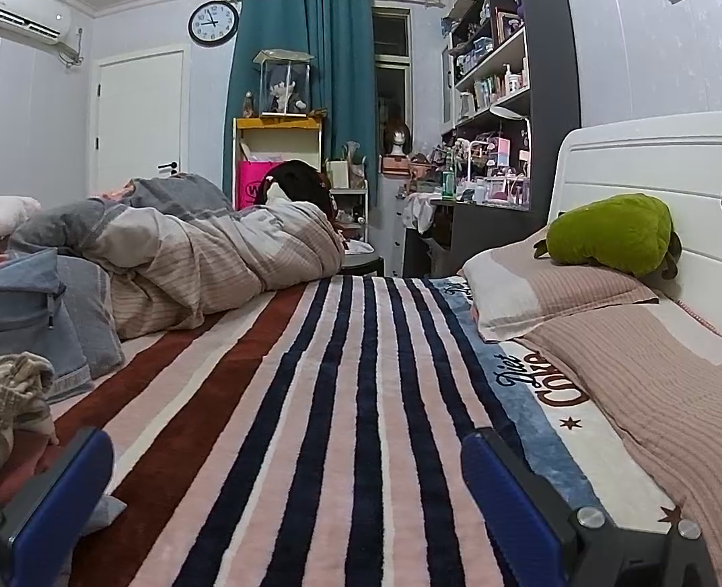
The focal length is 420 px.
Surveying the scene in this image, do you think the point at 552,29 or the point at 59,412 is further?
the point at 552,29

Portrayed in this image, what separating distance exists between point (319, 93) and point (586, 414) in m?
2.810

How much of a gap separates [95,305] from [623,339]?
0.949 metres

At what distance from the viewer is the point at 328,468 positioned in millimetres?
431

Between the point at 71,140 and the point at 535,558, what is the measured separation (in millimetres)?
3718

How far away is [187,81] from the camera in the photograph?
9.092 feet

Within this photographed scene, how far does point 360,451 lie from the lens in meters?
0.469

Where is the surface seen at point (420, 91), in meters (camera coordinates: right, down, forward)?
(0.515, -1.553, 2.909)

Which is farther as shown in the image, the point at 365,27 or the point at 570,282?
the point at 365,27

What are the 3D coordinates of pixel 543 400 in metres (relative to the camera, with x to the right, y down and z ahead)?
(0.306, 0.170, 0.616)

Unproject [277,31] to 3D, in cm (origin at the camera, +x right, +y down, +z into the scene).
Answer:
(-54.2, -198.9, 262.6)

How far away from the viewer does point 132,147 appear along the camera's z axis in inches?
113.89

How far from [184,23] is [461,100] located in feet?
7.416

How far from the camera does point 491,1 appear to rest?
1676 millimetres

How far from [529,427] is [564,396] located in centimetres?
13.6

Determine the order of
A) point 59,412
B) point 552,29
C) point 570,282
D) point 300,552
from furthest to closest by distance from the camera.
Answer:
point 552,29, point 570,282, point 59,412, point 300,552

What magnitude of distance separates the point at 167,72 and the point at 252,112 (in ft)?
3.002

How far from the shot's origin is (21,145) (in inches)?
78.81

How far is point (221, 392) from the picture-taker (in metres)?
0.576

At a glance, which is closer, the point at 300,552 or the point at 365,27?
the point at 300,552

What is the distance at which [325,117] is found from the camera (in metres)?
2.771

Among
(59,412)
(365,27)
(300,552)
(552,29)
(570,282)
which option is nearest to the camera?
(300,552)

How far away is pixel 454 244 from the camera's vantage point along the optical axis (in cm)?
158.2
